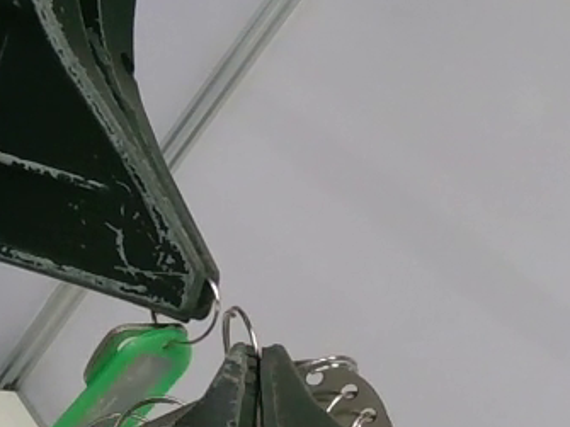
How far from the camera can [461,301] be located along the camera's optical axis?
723mm

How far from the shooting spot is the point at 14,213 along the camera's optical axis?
0.545 feet

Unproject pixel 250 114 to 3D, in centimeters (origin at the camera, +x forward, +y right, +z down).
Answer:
(93.4, -4.8, -13.5)

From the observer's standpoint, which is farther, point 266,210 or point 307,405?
point 266,210

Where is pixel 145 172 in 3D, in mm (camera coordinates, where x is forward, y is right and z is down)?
(159, -33, -10)

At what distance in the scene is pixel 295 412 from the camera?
0.10 m

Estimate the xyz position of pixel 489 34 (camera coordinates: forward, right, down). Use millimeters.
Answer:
(812, 241, -209)

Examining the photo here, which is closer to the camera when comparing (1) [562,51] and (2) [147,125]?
(2) [147,125]

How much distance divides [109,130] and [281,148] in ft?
2.42

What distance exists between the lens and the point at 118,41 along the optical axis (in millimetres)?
195

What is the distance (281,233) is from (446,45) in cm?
30.6

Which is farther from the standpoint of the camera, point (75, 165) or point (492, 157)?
point (492, 157)

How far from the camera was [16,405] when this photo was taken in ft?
2.97

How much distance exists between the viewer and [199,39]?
914 mm

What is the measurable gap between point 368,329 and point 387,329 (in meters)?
0.02

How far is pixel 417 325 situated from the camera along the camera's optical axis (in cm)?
73.6

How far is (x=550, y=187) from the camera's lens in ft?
2.37

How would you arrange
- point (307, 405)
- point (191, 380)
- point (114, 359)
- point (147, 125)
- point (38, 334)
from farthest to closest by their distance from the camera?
point (38, 334) > point (191, 380) > point (147, 125) > point (114, 359) > point (307, 405)

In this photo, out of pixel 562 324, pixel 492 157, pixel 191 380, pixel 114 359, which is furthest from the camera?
pixel 191 380

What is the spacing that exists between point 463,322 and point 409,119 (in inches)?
10.16

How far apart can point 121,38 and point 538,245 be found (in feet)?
1.99

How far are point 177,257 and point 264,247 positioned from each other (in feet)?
2.31

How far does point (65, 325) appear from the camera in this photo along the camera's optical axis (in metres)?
0.97
